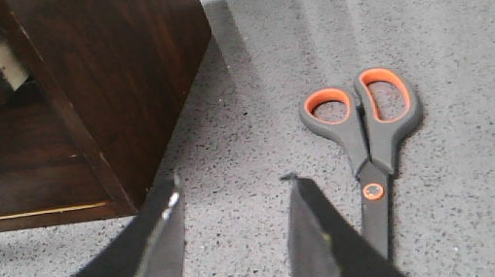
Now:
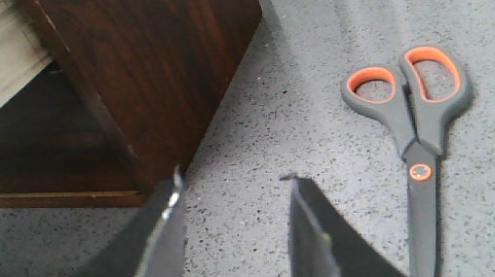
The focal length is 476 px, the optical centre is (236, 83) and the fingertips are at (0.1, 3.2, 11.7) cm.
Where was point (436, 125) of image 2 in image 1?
[388, 145]
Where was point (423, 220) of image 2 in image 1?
[375, 238]
